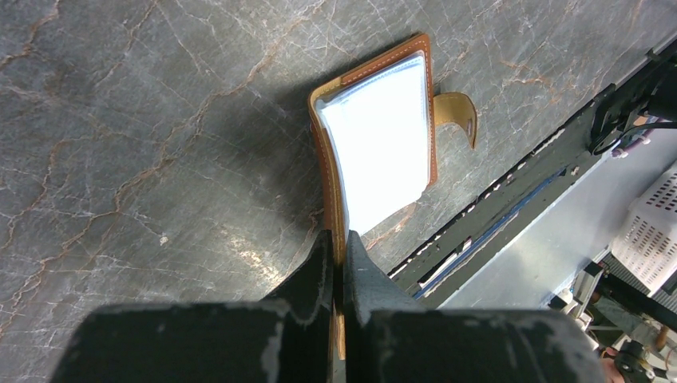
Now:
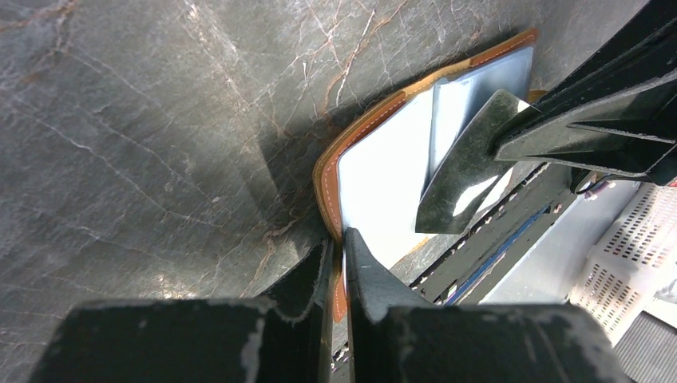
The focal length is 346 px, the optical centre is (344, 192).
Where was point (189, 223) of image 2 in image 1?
[263, 212]
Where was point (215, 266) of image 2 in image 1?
[280, 235]
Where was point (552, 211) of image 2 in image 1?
[569, 173]
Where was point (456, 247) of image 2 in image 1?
[466, 211]
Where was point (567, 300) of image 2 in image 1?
[608, 251]
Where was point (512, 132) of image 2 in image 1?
moved
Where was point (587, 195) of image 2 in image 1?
[617, 153]
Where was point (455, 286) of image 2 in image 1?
[470, 241]
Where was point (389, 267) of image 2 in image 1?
[404, 229]
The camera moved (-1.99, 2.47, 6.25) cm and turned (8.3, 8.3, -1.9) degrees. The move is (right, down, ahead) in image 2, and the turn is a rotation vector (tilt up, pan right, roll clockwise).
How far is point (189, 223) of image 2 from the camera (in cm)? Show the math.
Match in image 1: (263, 212)
Lens distortion: small
With the camera's turn undone = (263, 212) rotated by (-8.3, -8.3, 1.9) degrees = (204, 262)
Disparity in y = 262 - 223 = 39 px
Pixels from centre = 262 - 192 = 70 px
Depth = (focal length × move down - pixels from centre × move ahead) / disparity = (346 × 2.47 - 70 × 6.25) / 39 = (854.62 - 437.5) / 39 = 417.12 / 39 = 10.7 cm
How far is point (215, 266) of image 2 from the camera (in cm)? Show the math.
Match in image 1: (280, 235)
Lens distortion: small
With the camera's turn undone = (280, 235) rotated by (-8.3, -8.3, 1.9) degrees = (221, 287)
Disparity in y = 287 - 266 = 21 px
Pixels from centre = 287 - 192 = 95 px
Depth = (focal length × move down - pixels from centre × move ahead) / disparity = (346 × 2.47 - 95 × 6.25) / 21 = (854.62 - 593.75) / 21 = 260.87 / 21 = 12.4 cm
